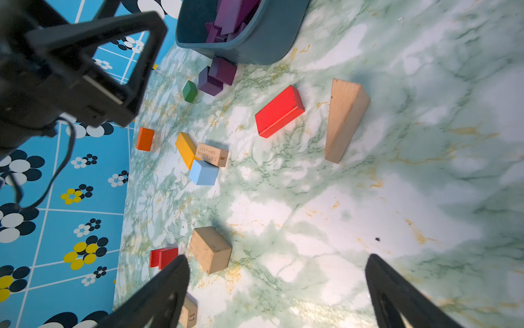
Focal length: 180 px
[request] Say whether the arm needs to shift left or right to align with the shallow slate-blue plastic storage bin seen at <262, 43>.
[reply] left
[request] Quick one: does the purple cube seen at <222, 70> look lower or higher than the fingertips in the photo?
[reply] higher
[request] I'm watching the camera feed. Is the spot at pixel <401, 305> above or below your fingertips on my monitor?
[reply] below
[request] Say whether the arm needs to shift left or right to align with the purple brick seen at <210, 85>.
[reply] left
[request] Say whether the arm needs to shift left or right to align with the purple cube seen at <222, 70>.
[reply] left
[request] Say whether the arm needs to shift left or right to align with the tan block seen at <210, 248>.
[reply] left
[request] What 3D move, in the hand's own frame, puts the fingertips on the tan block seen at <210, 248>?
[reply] 7.9 centimetres left, 10.6 centimetres down, 9.5 centimetres forward
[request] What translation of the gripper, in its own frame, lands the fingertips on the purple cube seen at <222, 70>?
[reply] 7.8 centimetres left, 7.8 centimetres up, 24.4 centimetres forward
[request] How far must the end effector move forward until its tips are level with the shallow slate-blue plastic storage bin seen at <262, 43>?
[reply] 17.1 centimetres
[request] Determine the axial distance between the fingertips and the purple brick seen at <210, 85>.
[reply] 25.9 centimetres
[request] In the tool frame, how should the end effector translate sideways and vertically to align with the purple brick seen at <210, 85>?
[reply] 10.6 centimetres left, 5.6 centimetres up
